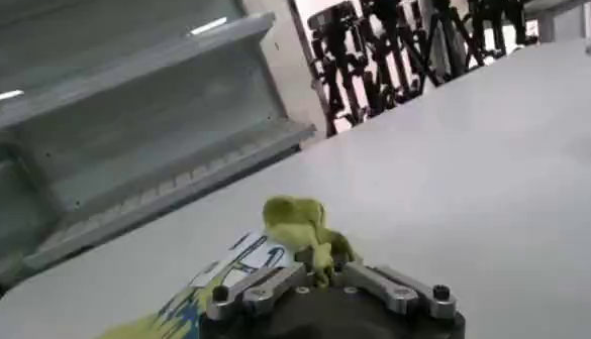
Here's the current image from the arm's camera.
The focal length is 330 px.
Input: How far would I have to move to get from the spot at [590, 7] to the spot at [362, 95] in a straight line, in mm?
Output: 1998
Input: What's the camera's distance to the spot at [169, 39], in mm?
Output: 1268
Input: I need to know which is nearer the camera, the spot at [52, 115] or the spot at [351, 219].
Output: spot at [351, 219]
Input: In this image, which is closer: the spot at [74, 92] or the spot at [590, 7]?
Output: spot at [74, 92]
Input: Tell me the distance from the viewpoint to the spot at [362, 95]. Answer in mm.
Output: 1263
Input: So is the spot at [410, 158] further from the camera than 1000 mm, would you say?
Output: No.
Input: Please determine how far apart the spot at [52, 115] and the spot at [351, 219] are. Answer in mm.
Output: 1224
